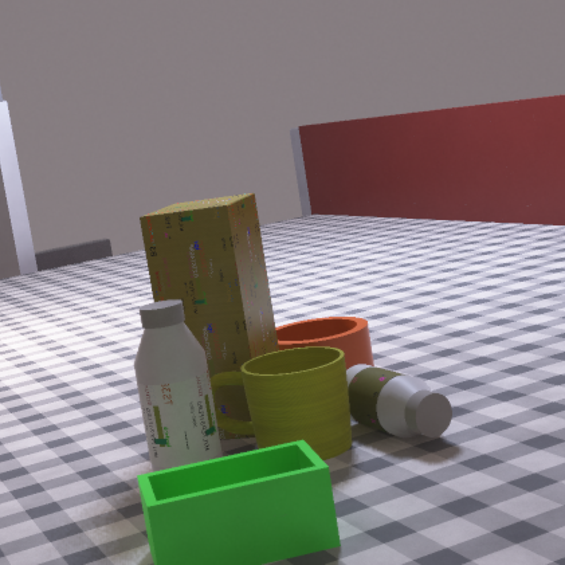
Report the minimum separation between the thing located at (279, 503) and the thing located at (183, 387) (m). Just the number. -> 0.091
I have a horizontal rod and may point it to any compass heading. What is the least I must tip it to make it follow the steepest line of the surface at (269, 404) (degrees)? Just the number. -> 87
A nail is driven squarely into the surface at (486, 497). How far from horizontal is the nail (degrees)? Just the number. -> 90
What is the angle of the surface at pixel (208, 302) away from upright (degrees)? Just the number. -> 0
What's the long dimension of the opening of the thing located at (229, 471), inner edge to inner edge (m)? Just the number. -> 0.089
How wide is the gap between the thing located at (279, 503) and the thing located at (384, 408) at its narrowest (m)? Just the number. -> 0.110
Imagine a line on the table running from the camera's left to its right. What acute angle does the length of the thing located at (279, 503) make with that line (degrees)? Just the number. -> 14
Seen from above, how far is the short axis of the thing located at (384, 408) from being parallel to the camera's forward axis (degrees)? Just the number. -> 61
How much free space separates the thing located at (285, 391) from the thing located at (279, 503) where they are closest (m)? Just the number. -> 0.085
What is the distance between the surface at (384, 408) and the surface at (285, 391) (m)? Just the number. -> 0.073
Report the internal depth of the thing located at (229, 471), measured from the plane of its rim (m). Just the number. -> 0.040
